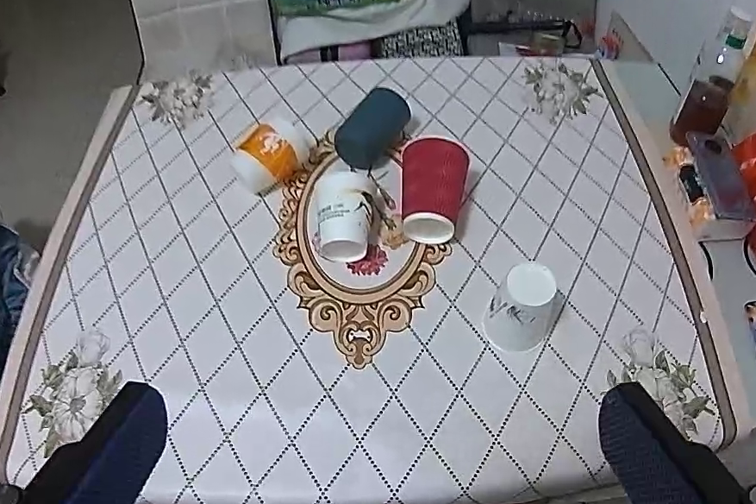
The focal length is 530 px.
From the image, the width of the white paper cup at (x=344, y=198) is estimated at 2.8 inches.
The range from the camera to the white paper cup at (x=344, y=198) is 24.8 inches.
